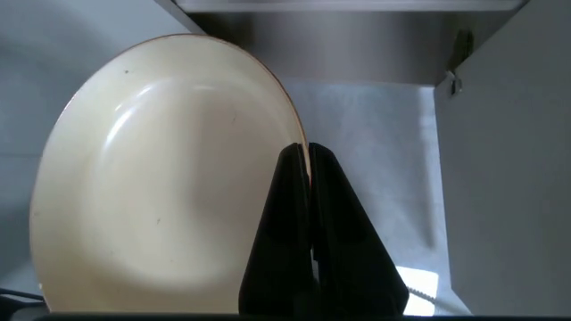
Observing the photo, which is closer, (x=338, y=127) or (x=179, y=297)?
(x=179, y=297)

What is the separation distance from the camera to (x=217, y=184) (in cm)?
17.0

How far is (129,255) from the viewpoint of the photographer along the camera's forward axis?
0.560 feet

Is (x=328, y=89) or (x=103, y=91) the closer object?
(x=103, y=91)

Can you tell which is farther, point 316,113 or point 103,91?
point 316,113

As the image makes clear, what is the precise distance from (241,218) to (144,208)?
6.2 cm

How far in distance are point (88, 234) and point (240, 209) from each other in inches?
3.53

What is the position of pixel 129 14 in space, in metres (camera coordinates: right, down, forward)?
(-0.192, -0.180, 0.364)

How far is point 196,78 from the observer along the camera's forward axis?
0.554 feet

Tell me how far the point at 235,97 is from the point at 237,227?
7.3 cm

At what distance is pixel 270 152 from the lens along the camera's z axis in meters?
0.16

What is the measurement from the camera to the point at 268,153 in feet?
0.52

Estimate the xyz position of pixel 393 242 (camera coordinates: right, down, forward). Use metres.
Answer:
(0.249, 0.188, 0.666)

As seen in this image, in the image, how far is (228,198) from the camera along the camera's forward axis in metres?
0.17

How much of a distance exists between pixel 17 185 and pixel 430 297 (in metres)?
0.92

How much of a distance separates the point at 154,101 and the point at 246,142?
63 mm

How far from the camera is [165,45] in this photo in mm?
155

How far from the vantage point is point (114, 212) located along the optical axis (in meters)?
0.17

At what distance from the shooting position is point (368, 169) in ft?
2.21

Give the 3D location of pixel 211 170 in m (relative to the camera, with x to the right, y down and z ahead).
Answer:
(-0.042, 0.007, 0.171)
